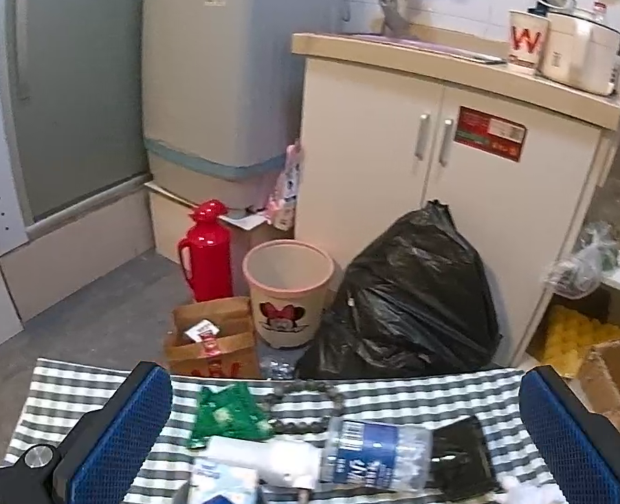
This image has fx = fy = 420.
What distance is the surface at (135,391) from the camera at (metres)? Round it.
0.09 m
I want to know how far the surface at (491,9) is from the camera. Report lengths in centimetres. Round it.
98 cm
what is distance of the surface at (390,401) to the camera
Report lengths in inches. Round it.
16 in
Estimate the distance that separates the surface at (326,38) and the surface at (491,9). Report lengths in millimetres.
526 mm
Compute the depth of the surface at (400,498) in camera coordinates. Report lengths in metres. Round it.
0.32 m
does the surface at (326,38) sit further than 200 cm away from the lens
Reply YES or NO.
NO
